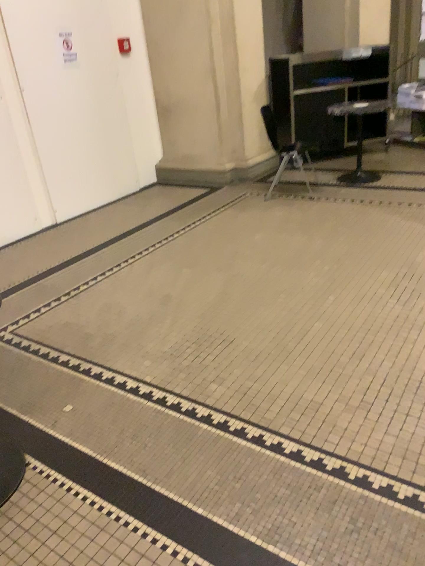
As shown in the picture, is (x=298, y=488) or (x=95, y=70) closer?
(x=298, y=488)

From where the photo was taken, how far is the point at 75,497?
1.65 m

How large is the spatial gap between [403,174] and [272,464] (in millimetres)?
4101

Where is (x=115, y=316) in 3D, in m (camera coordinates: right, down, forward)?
(-0.58, 0.24, 2.82)

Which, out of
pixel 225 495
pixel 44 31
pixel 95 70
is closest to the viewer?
pixel 225 495

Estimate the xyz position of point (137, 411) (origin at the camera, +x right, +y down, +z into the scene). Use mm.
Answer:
(-321, 581, 2029)

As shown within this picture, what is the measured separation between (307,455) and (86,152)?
398 cm

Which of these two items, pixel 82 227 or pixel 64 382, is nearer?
pixel 64 382

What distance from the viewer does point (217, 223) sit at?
417cm

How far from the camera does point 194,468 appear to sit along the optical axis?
1699 mm

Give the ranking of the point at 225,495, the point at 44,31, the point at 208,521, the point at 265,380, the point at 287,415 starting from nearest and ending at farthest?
the point at 208,521
the point at 225,495
the point at 287,415
the point at 265,380
the point at 44,31

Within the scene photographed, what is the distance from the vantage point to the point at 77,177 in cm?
473

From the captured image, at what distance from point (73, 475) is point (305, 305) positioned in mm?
1531

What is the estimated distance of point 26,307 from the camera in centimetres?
306

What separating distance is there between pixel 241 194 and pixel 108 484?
12.1 feet

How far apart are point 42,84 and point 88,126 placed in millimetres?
626

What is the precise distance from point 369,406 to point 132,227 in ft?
9.62

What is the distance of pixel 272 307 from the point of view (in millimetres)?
2711

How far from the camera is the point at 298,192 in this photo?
15.6 ft

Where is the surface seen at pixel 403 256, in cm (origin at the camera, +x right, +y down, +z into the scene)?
(128, -14, 313)

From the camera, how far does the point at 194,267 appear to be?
132 inches

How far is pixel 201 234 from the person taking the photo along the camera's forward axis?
3.94 metres

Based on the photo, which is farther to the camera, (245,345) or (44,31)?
(44,31)
